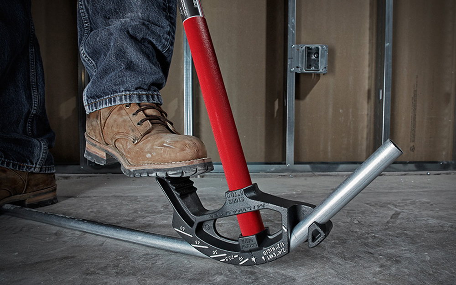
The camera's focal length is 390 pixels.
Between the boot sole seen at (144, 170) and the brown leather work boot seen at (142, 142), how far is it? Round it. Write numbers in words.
Five centimetres
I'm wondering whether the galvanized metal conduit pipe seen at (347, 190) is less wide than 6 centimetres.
Yes
